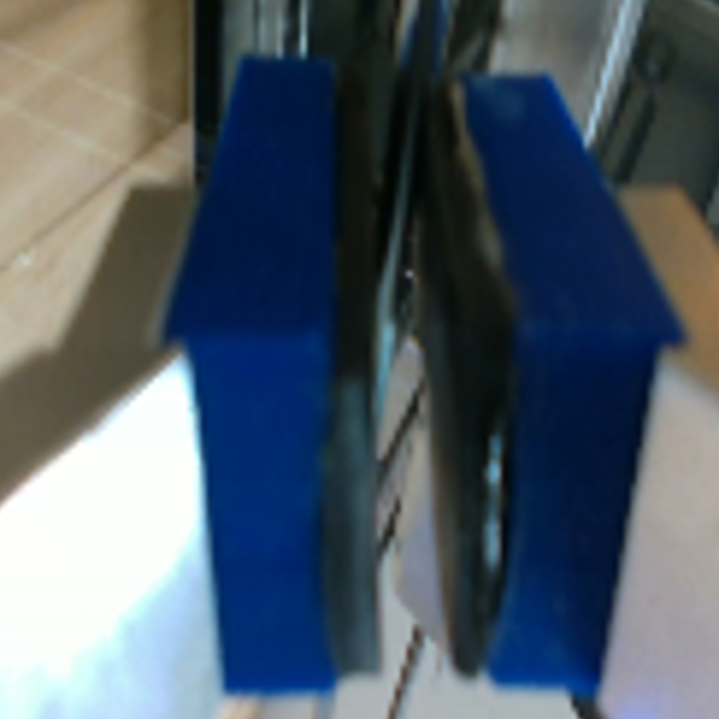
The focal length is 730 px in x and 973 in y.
### Ranking the point at <627, 167> and the point at <91, 44> by distance from the camera, which comes out farther?
A) the point at <91, 44> B) the point at <627, 167>
B

### Tell me how far into the scene the point at <120, 14> sits, measured from the camera.
A) 20.8 cm B) 43.8 cm C) 9.8 cm
A

### What's the distance between the point at <114, 197> and the point at <91, 44>?
A) 3.8 cm B) 8.2 cm
A

### Give the depth of the point at <179, 85> relative to the camera.
A) 24.1 cm B) 10.0 cm C) 15.5 cm
A

### Camera distance of the point at <114, 197>?
A) 3.6 cm B) 12.3 cm C) 22.9 cm D) 6.6 cm
C

### I need to know which is nearer the camera, the point at <38, 209> or the point at <651, 79>.
A) the point at <38, 209> B) the point at <651, 79>
A

### Estimate the true distance between the point at <38, 209> and the point at <120, 14>.
A) 6.6 cm B) 9.4 cm C) 4.7 cm D) 13.2 cm
C

### How far would I have to move to get from the point at <179, 85> to the point at <627, 167> in a straight line?
A) 32.8 cm B) 61.0 cm C) 17.7 cm
C

